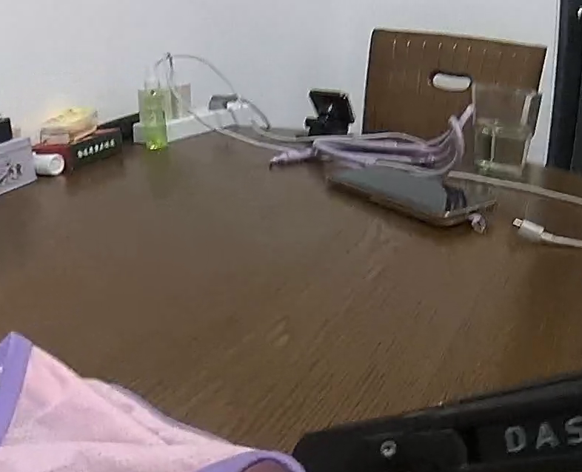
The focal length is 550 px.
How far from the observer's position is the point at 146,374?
26.8cm

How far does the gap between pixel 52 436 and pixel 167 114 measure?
670mm

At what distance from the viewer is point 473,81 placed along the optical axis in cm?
112.7

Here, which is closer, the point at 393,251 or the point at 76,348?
the point at 76,348

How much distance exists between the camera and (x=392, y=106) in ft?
4.008

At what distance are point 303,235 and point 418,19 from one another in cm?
114.0

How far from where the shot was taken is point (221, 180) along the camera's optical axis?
1.984 feet

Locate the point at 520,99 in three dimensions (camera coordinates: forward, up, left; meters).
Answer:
(0.588, 0.169, -0.257)

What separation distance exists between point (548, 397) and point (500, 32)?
143.2cm

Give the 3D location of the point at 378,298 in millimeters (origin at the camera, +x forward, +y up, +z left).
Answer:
(339, -38, -54)

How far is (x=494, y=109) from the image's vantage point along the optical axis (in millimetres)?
596

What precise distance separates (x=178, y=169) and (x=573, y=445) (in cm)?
61.2

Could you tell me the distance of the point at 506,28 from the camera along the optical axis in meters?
1.315

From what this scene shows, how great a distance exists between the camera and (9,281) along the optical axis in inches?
15.37

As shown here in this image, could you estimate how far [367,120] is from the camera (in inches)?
49.26

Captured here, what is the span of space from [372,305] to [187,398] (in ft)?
0.435

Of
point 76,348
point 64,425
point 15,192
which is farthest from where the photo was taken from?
point 15,192

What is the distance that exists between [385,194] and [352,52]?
104.3 centimetres

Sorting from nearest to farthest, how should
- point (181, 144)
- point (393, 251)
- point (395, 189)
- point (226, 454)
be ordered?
point (226, 454) < point (393, 251) < point (395, 189) < point (181, 144)

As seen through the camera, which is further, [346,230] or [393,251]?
[346,230]

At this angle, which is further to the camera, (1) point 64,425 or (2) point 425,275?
(2) point 425,275

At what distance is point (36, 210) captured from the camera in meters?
0.560

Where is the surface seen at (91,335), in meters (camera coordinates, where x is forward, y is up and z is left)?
(0.305, -0.054, 0.117)
